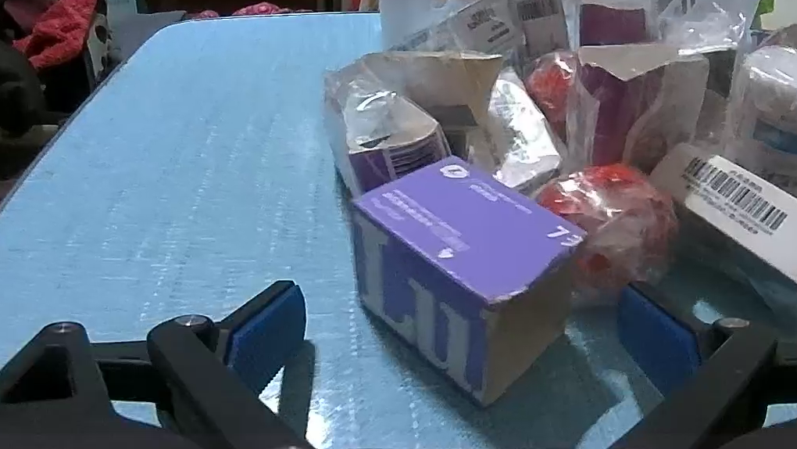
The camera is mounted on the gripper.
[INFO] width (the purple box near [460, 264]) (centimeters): 6.3
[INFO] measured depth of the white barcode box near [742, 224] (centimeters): 17.0
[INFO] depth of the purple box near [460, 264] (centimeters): 13.5
